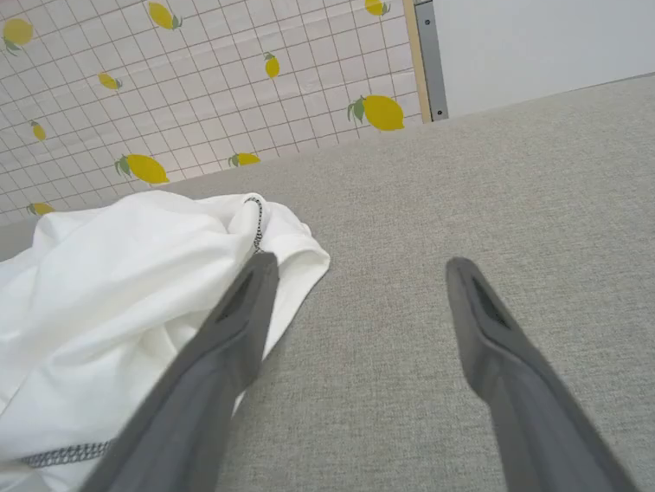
Input: closer to camera: the spot at pixel column 478, row 214 or the spot at pixel column 190, row 68?
Output: the spot at pixel column 478, row 214
Input: Depth of the spot at pixel column 484, row 466 from the viewer?
Output: 165 millimeters
Input: Could you estimate how far the spot at pixel column 253, row 314 is from the camera?
Output: 91 millimeters
Input: Which one is farther, camera-wise: the spot at pixel column 187, row 415 or the spot at pixel column 459, row 140?
Output: the spot at pixel column 459, row 140
Input: What's the distance between the spot at pixel column 484, row 466 and the spot at pixel column 190, row 68?
Output: 931 millimeters
Input: So how far away from us is the spot at pixel column 261, row 406 in this picture?
Output: 211 millimeters
Input: How far is it from the spot at pixel column 261, row 406 over to the spot at pixel column 459, row 140?
Output: 283 millimeters
